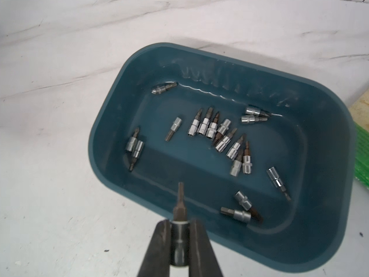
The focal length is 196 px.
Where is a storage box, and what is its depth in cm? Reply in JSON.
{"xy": [102, 133], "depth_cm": 22.2}
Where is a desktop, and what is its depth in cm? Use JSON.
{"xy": [29, 156], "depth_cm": 28.1}
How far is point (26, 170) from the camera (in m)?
0.274
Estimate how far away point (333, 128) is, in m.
0.200
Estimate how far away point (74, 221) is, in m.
0.246
